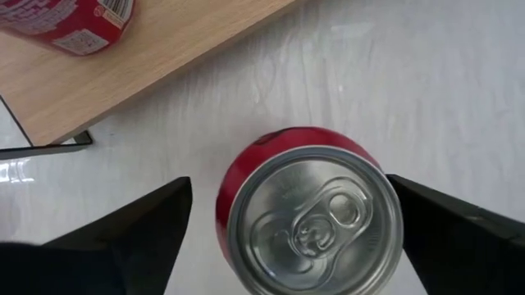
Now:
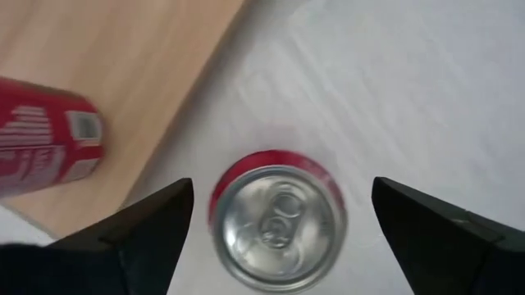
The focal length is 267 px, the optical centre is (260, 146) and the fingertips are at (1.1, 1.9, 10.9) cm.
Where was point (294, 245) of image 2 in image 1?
[328, 260]
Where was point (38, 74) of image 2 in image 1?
out of view
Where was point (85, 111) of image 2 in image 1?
out of view
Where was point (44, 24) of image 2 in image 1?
out of view
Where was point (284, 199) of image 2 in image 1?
[340, 200]
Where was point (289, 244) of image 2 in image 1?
[323, 256]
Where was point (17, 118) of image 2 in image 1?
out of view
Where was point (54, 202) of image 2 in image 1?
[23, 67]
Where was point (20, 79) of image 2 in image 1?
out of view
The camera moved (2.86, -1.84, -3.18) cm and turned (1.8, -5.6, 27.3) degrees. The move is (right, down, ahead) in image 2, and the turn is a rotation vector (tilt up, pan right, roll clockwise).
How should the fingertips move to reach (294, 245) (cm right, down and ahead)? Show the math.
Same point in image 1: (328, 260)
Lens distortion: small
Corrected for the turn = (328, 260) rotated by (-1.8, 5.6, -27.3) degrees = (406, 222)
Disparity in x = 406 - 294 = 112 px
Pixels from centre = 406 - 260 = 146 px
Depth = (focal length * move right - pixels from centre * move ahead) / disparity = (267 * 2.86 - 146 * (-3.18)) / 112 = (763.62 - (-464.28)) / 112 = 1227.9 / 112 = 11.0 cm
Right of the camera = (x - centre x) * depth / focal length = (294 - 260) * 11.0 / 267 = 1.4 cm
Down from the camera = (y - centre y) * depth / focal length = (245 - 146) * 11.0 / 267 = 4.1 cm
From the fingertips = (right, down, depth) - fingertips = (1.4, 4.1, 11.0) - (1.1, 1.9, 10.9) = (0.3, 2.2, 0.1) cm
Between the fingers? no
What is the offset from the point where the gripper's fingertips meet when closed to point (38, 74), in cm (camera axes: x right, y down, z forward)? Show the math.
Same point in image 1: out of view, so can't triangulate
Depth ~ 19.2 cm
Right of the camera ~ -16.2 cm
Down from the camera ~ -5.2 cm
From the fingertips = (right, down, depth) - fingertips = (-16.2, -5.2, 19.2) - (1.1, 1.9, 10.9) = (-17.3, -7.1, 8.3) cm
Between the fingers? no
